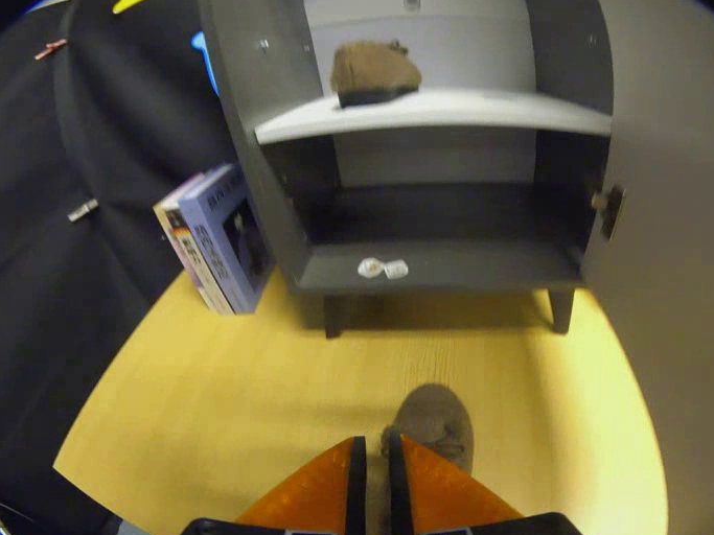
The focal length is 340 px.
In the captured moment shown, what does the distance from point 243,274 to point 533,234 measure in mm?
427

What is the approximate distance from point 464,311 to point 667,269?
0.305 meters

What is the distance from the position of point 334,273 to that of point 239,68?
277 millimetres

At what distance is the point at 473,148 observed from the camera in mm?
533

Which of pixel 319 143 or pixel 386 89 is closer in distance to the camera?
pixel 386 89

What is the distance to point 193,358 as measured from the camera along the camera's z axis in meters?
0.463

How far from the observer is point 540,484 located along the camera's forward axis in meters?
0.233

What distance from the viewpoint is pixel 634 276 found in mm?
212

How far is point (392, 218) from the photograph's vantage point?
48.8 cm

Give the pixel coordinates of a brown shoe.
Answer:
(436, 421)

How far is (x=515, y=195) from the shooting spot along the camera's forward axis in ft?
1.652

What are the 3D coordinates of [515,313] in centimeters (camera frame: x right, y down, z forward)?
(21.9, 7.0, 43.3)

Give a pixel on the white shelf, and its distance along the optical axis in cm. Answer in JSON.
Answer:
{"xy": [430, 112], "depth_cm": 24.9}

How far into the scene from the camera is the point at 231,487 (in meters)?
0.284

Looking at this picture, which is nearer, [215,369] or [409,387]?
[409,387]

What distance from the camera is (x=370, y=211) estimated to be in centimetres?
51.7

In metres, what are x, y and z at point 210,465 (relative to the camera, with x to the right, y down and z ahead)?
(-0.177, 0.257, 0.309)

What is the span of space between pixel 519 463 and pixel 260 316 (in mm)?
432

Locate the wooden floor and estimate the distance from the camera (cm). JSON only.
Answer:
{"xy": [221, 395], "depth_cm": 39.7}

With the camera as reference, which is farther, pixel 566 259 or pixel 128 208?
pixel 128 208

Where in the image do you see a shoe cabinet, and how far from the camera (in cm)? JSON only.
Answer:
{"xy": [430, 264], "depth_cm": 38.3}
